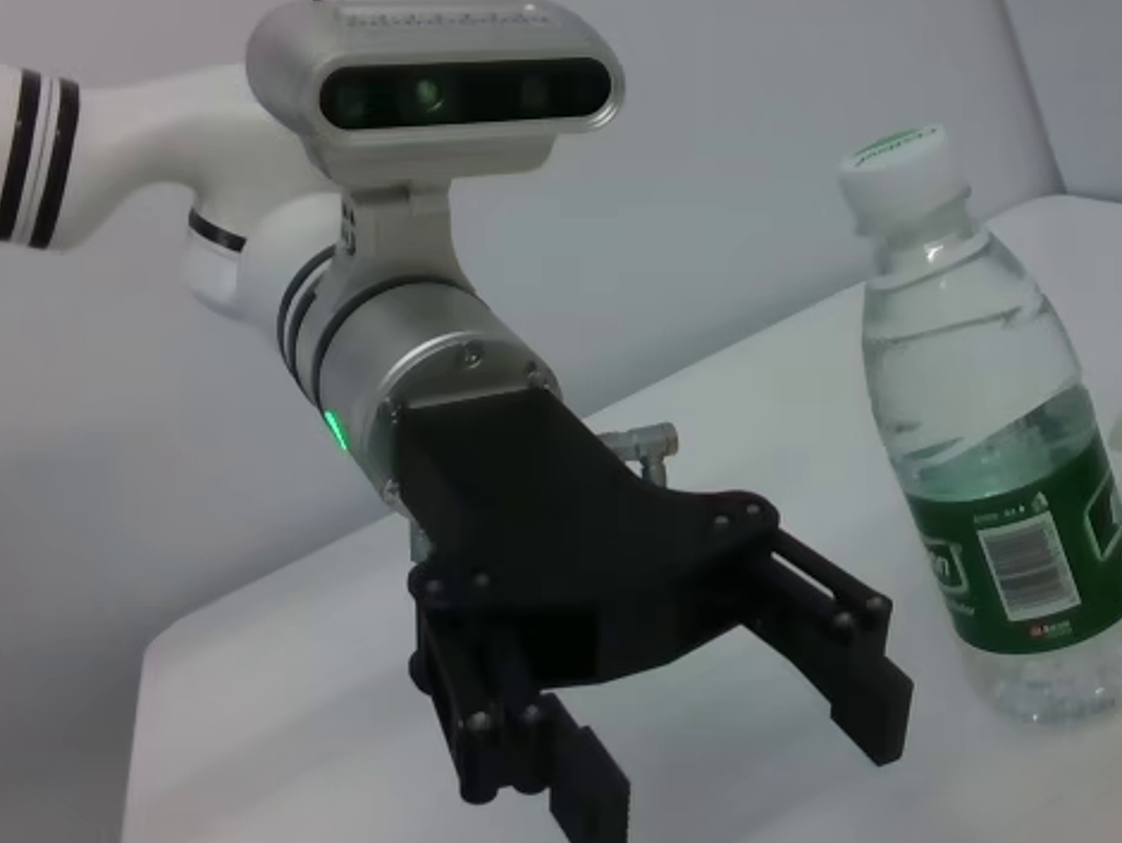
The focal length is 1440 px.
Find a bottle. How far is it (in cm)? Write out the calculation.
Position in the image: (972, 373)
Opposite edges: (895, 134), (1078, 715)
Span in pixels = √((1078 - 895)² + (715 - 134)²) = 609 px
Physical span ≈ 17.9 cm
Distance = focal length · physical span / span in pixels = 1440 · 17.9 / 609 = 42.3 cm
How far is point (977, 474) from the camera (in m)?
0.40
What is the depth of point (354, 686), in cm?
64.0
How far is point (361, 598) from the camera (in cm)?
73.0
